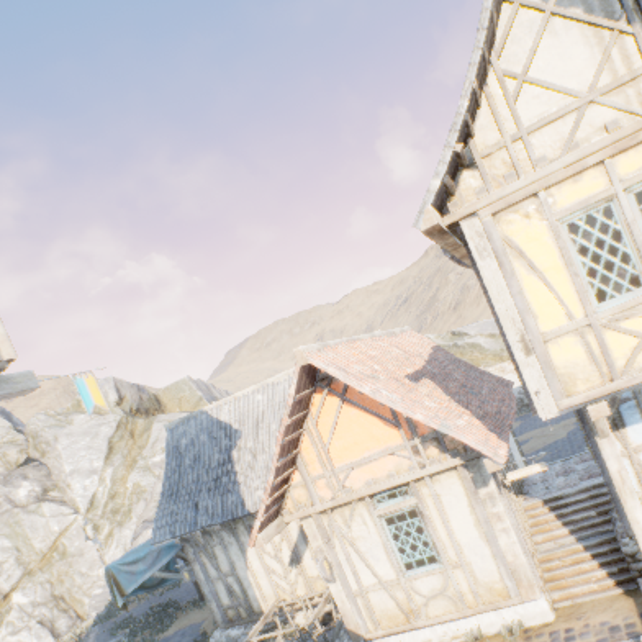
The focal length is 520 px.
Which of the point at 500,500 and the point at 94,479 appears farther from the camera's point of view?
the point at 94,479

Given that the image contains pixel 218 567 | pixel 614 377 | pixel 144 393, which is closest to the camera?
pixel 614 377

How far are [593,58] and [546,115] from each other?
824 mm

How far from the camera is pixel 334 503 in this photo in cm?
1003

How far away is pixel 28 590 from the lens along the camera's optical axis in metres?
30.7

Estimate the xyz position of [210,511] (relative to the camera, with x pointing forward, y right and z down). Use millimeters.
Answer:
(13884, -2919, 5200)

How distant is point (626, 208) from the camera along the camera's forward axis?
659 centimetres

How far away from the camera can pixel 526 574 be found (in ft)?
29.3

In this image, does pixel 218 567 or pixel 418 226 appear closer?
pixel 418 226

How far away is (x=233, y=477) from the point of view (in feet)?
46.9

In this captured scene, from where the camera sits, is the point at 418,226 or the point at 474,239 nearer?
the point at 418,226

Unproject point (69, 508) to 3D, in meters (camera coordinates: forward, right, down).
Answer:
(33.16, -15.52, 11.93)

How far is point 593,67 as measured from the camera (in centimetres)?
674

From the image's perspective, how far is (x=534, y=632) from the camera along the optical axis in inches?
335

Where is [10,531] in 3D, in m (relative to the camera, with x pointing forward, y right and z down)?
(32.71, -18.82, 13.12)

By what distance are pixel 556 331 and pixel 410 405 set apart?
2.88 m

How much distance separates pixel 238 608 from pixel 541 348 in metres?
11.7

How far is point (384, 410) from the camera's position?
9.68 m

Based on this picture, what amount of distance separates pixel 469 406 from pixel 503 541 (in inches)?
109

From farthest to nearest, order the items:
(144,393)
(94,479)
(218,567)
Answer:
(144,393)
(94,479)
(218,567)

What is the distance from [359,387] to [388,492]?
2519mm

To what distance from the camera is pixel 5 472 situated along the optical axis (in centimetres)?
3531

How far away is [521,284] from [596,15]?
11.0 ft
